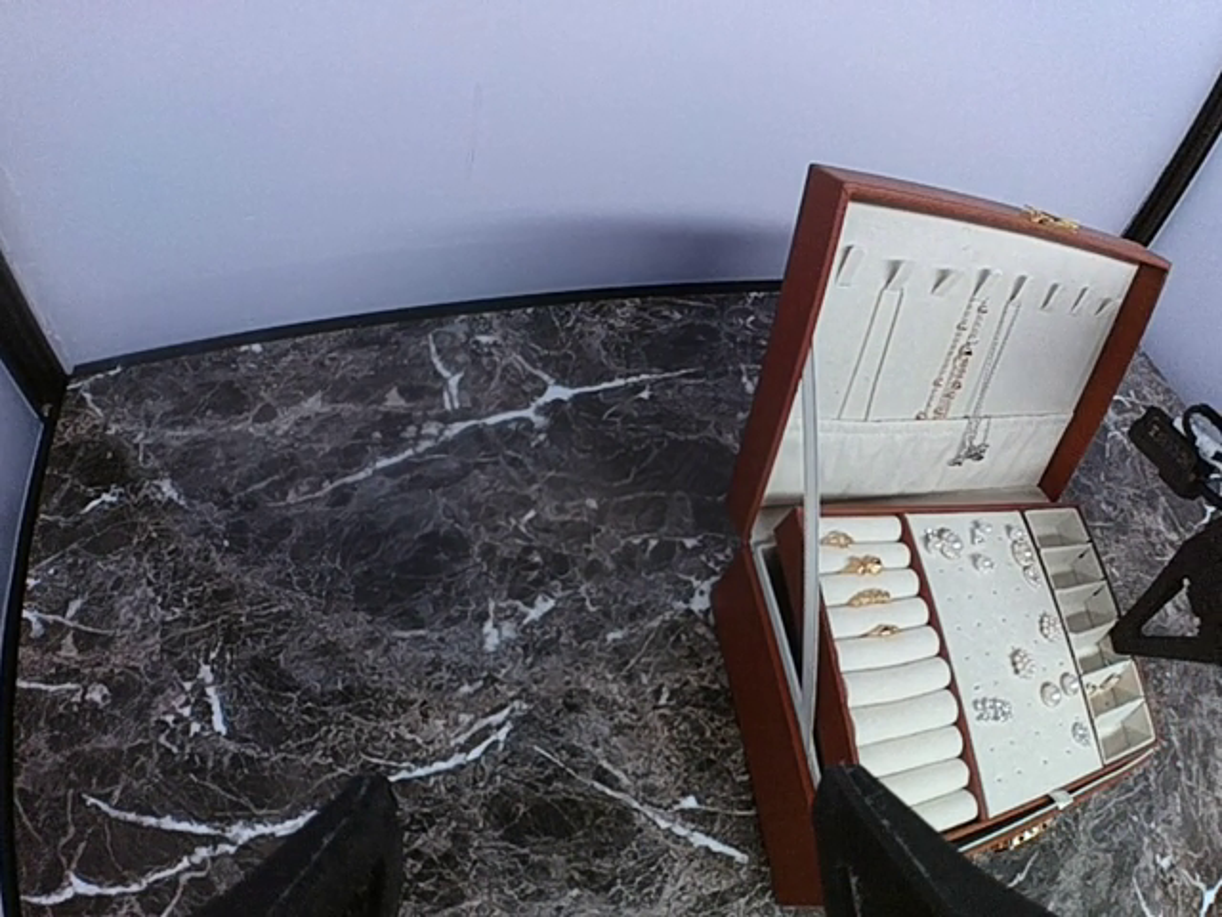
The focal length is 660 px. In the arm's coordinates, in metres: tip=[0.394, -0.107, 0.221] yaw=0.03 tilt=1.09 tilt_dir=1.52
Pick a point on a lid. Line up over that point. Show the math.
Lid: at (974, 325)
Where the gripper would land: (534, 868)
Error right in the picture ≈ 0.185 m
Error up in the picture ≈ 0.202 m
Picture right, in the arm's axes = (cos(yaw), sin(yaw)) = (cos(0.03), sin(0.03)) = (1.000, 0.030)
Picture up, in the arm's axes = (-sin(yaw), cos(yaw)) = (-0.030, 1.000)
Move = error right × picture right + error up × picture up = 0.185 × (1.000, 0.030) + 0.202 × (-0.030, 1.000) = (0.179, 0.208) m
Target = tip + move = (0.394, -0.107) + (0.179, 0.208) = (0.573, 0.101) m
Length of the move = √(0.179² + 0.208²) = 0.274 m
Already lined up (within 0.02 m)? 0.274 ≥ 0.02, so no
